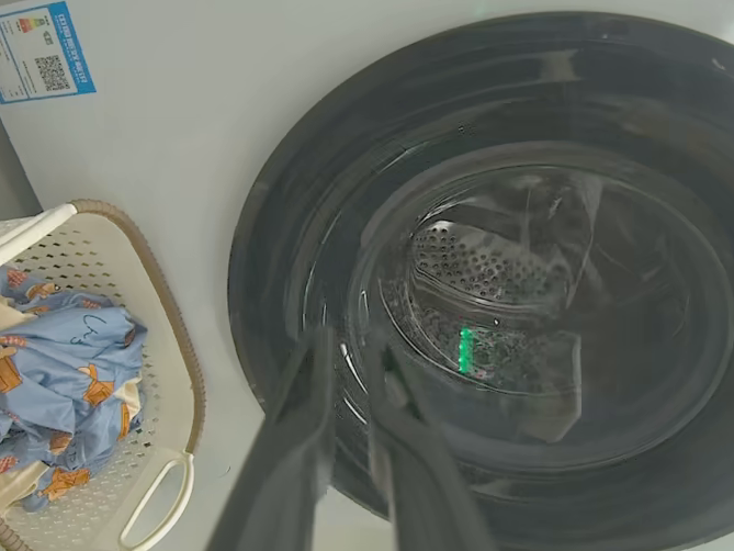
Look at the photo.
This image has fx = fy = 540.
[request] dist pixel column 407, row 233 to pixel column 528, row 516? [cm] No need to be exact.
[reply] Around 28 cm, point to point.
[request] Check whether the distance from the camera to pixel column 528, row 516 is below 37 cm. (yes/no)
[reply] No.
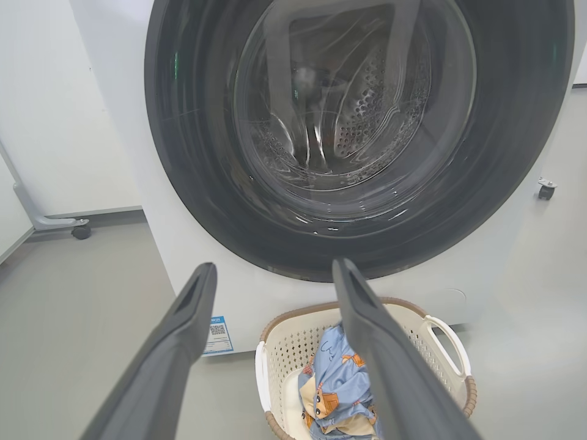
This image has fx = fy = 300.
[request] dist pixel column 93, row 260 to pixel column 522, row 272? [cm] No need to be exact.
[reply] Around 120 cm, point to point.
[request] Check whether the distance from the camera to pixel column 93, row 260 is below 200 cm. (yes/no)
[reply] Yes.
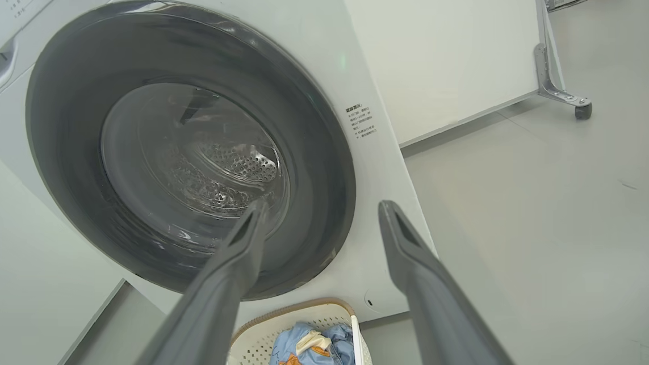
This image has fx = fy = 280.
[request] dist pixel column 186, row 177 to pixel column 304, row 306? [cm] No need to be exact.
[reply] Around 32 cm, point to point.
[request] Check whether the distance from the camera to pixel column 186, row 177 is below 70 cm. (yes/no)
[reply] Yes.
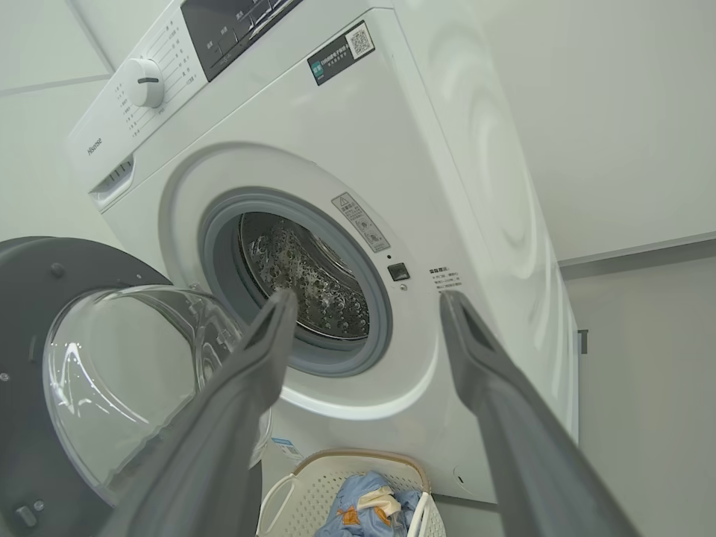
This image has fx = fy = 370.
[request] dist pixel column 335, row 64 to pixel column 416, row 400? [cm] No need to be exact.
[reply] Around 41 cm, point to point.
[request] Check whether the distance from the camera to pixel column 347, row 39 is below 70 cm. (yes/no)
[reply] Yes.
